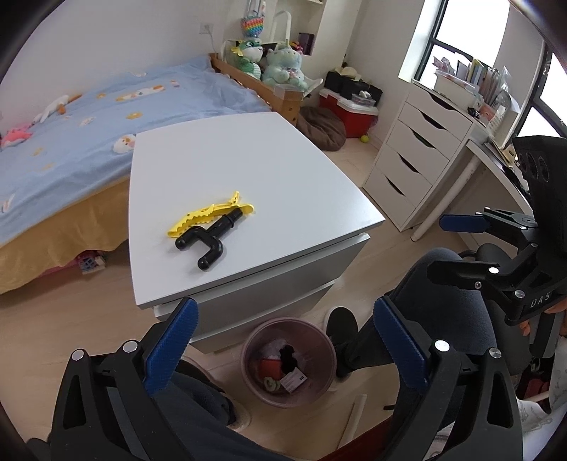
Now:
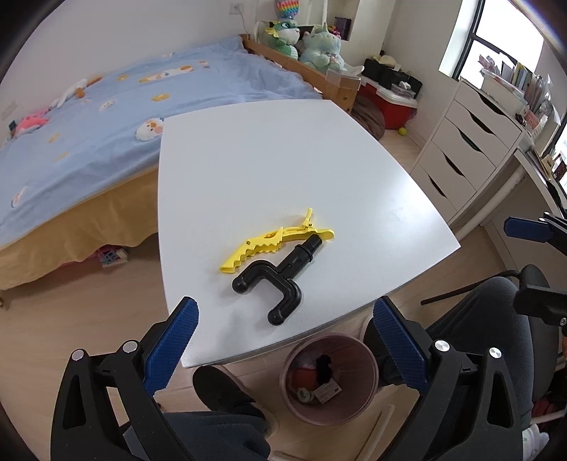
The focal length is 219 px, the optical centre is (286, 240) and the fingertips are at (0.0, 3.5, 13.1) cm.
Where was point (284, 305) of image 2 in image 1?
[209, 254]
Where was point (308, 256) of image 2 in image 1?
[230, 222]
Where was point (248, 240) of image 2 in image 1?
[188, 213]
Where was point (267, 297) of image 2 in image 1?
[199, 252]
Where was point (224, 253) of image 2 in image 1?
[172, 224]
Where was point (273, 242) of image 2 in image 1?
[206, 213]
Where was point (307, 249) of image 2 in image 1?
[230, 218]
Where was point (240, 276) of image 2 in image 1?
[180, 237]
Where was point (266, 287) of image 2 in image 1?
[199, 245]
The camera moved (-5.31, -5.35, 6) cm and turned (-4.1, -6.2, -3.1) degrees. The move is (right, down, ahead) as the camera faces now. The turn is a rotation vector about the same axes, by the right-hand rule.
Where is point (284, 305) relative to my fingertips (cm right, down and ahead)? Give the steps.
Match in image 1: (209, 254)
Lens distortion: small
Without the rotation = (209, 254) rotated by (4.1, 6.2, 3.1) degrees = (235, 235)
Disparity in y = 235 - 305 = -70 px
Pixels from centre = 235 - 240 = -5 px
Depth = (focal length * move down - pixels from centre * move ahead) / disparity = (219 * (-5.35) - (-5) * 6) / (-70) = (-1171.65 - (-30)) / (-70) = -1141.65 / (-70) = 16.3 cm
Right of the camera ≈ -0.2 cm
Down from the camera ≈ 5.0 cm
From the fingertips = (right, down, depth) - fingertips = (-0.2, 5.0, 16.3) - (0.0, 3.5, 13.1) = (-0.2, 1.5, 3.2) cm
Would the fingertips close on that exact spot? no
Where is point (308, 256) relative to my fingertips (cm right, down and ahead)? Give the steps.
Match in image 1: (230, 222)
Lens distortion: small
Without the rotation = (230, 222) rotated by (4.1, 6.2, 3.1) degrees = (256, 204)
Disparity in x = 256 - 308 = -52 px
Pixels from centre = 256 - 286 = -30 px
Depth = (focal length * move right - pixels from centre * move ahead) / disparity = (219 * (-5.31) - (-30) * 6) / (-52) = (-1162.89 - (-180)) / (-52) = -982.89 / (-52) = 18.9 cm
Right of the camera = (x - centre x) * depth / focal length = (308 - 286) * 18.9 / 219 = 1.9 cm
Down from the camera = (y - centre y) * depth / focal length = (256 - 240) * 18.9 / 219 = 1.4 cm
From the fingertips = (right, down, depth) - fingertips = (1.9, 1.4, 18.9) - (0.0, 3.5, 13.1) = (1.9, -2.1, 5.8) cm
Would the fingertips close on that exact spot? no
